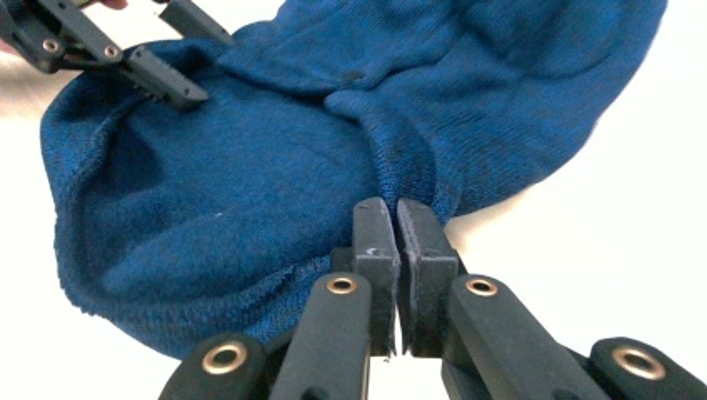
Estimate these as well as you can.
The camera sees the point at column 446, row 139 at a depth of 152 mm.
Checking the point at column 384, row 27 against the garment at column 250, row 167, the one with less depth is the garment at column 250, row 167.
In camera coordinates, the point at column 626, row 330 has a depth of 138 mm.
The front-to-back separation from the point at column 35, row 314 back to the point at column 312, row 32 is 41 mm.
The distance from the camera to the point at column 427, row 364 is 136 mm.
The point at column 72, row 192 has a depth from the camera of 160 mm.
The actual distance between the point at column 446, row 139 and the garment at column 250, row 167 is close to 91 mm.
